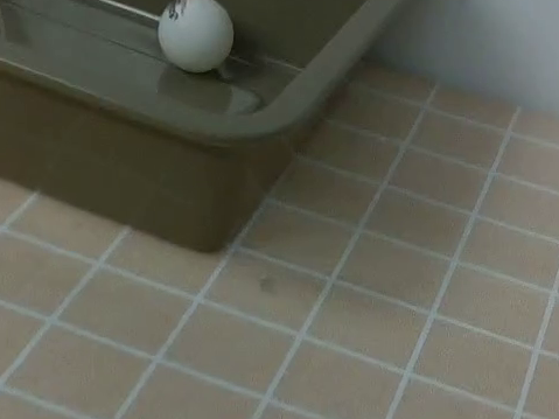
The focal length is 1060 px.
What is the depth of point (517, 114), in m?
0.60
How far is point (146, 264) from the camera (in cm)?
46.7
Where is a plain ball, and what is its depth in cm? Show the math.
Location: (195, 29)
Opposite edges: (158, 33), (232, 33)
Apparent size = 232 − 158 = 74 px
Physical size ≈ 3.9 cm
Distance from the camera = focal length × physical size / apparent size = 1060 × 3.9 / 74 = 55.9 cm
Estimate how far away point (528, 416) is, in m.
0.43
